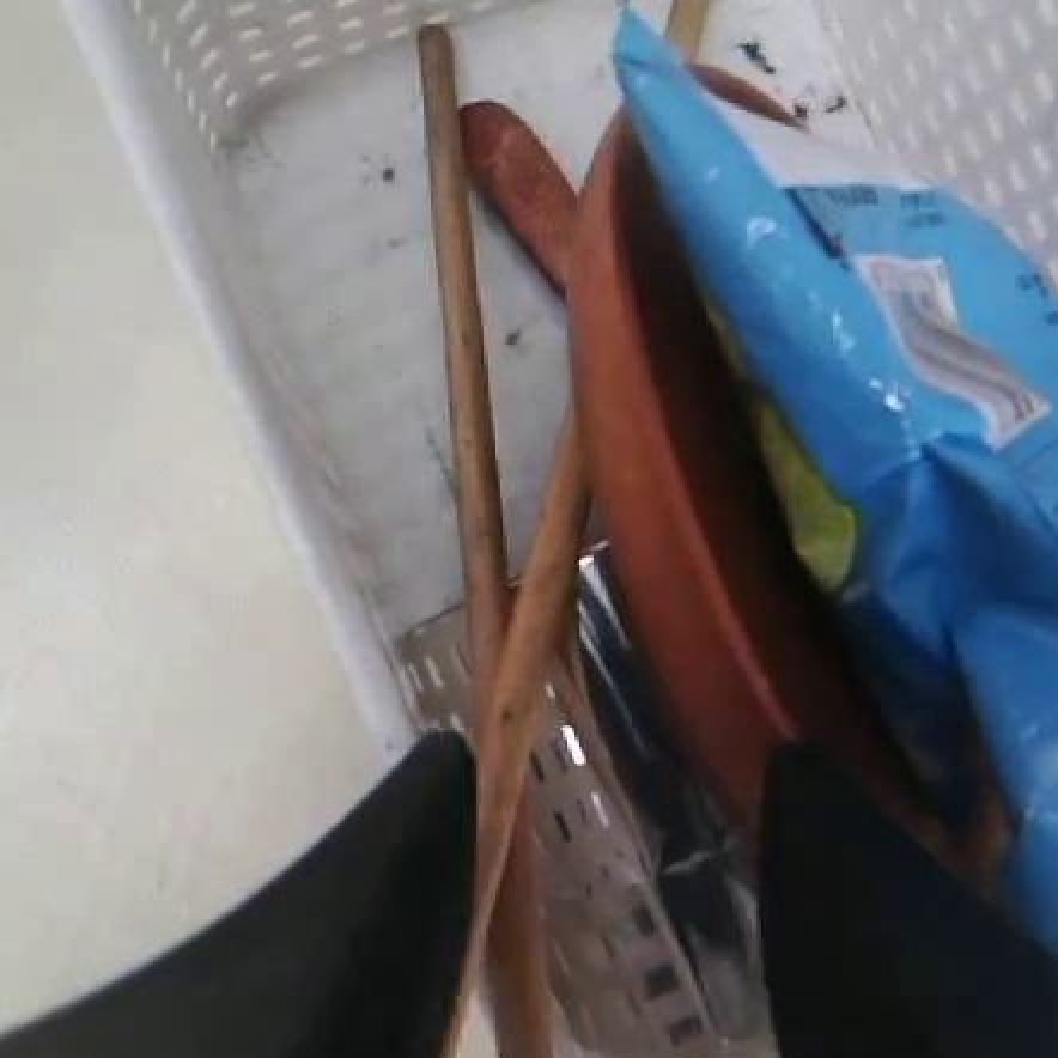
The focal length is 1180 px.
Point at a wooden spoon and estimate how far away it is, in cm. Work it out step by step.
Pixel: (520, 166)
Edges: (493, 216), (558, 167)
Size in pixels = √((558 − 493)² + (216 − 167)²) = 81 px
Physical size ≈ 1.6 cm
Depth = focal length × physical size ÷ size in pixels = 1180 × 1.6 ÷ 81 = 23.3 cm
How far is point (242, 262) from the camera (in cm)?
22.0
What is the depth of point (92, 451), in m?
0.22
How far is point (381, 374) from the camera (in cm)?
22.8
